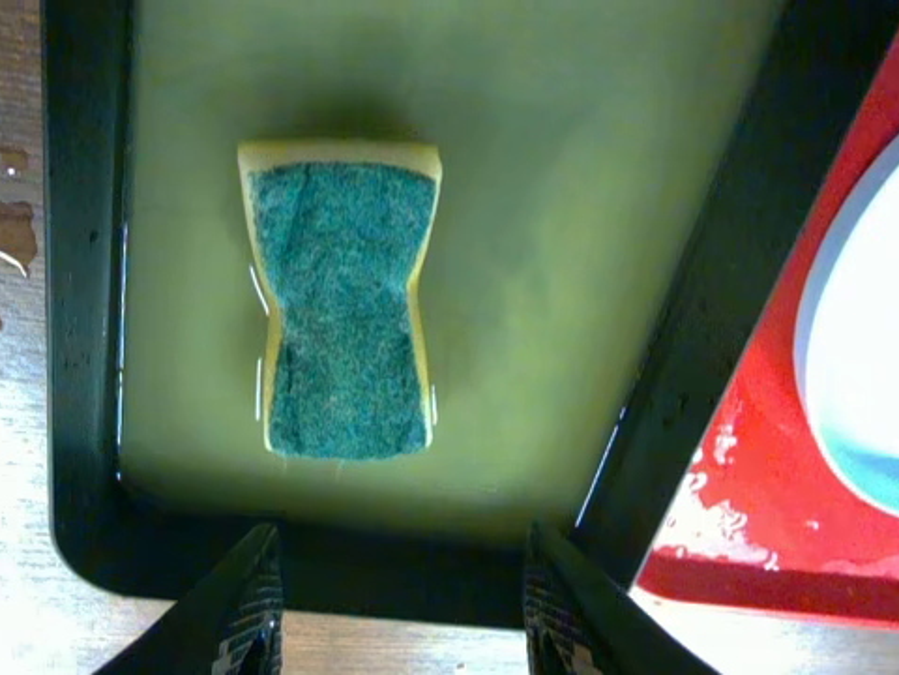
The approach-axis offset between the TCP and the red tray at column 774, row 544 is 12.2 centimetres.
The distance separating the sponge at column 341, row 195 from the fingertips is 9.7 centimetres.
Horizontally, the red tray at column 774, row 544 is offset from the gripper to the right.
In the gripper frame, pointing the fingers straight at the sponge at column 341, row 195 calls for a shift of 1.7 centimetres to the left and 3.6 centimetres up.
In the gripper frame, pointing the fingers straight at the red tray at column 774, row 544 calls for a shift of 15.6 centimetres to the right and 12.0 centimetres down.
